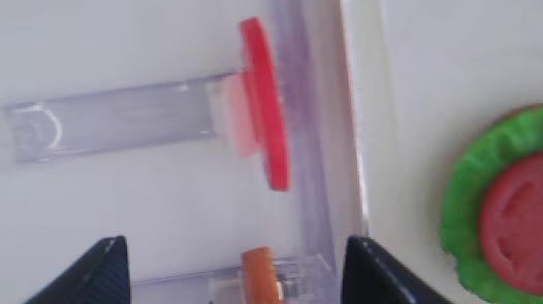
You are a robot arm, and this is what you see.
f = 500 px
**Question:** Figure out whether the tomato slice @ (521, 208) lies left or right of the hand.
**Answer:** right

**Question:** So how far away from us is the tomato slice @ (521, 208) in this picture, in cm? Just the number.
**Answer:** 27.2

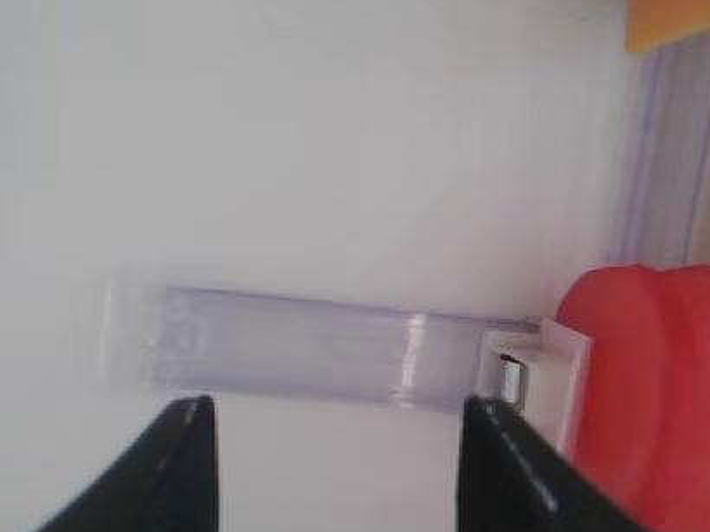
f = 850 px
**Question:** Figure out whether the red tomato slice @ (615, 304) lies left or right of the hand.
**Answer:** right

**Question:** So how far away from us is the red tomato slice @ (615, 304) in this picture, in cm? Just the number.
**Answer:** 24.2

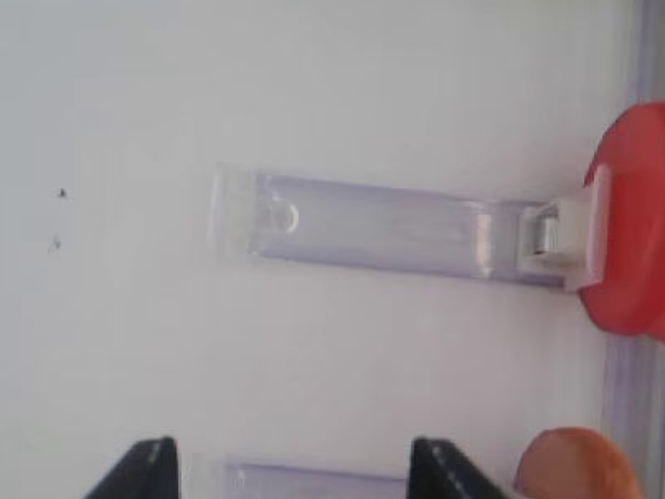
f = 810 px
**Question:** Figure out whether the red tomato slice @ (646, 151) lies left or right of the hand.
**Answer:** right

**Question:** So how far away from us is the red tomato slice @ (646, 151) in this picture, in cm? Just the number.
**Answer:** 26.8

